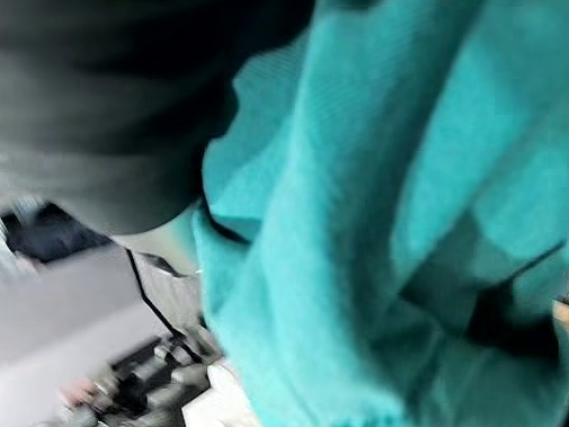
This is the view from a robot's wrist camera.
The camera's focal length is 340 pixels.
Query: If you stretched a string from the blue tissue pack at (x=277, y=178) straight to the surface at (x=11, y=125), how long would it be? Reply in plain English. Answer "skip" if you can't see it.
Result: skip
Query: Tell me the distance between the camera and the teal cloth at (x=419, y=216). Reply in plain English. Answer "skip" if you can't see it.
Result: Depth: 7.9 cm.
